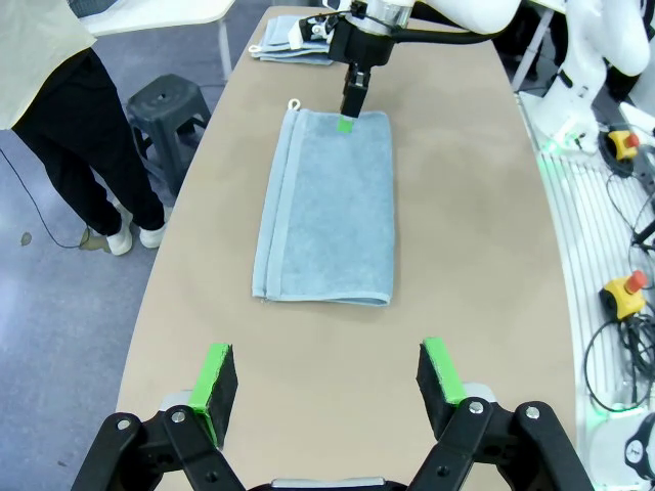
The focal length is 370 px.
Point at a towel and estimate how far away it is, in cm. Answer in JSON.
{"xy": [325, 230], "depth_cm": 49.9}
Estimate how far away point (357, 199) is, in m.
0.53
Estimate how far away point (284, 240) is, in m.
0.49
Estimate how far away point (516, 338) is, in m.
0.44
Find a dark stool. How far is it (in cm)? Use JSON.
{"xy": [165, 109], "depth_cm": 124.1}
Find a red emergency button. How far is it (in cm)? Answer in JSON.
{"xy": [638, 280], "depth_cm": 53.3}
